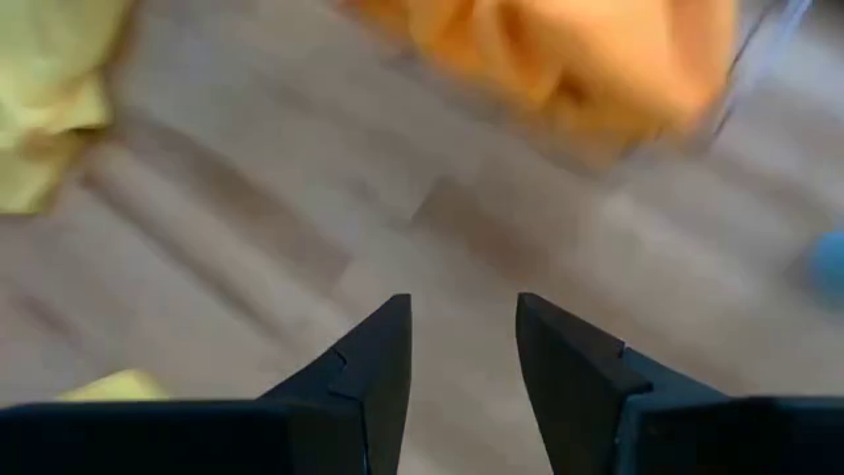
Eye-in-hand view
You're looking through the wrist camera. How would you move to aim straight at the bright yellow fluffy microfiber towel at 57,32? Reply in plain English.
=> Slide 0.300 m to the left and 0.090 m up.
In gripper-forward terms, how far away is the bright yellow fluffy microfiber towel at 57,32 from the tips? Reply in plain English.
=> Approximately 0.268 m.
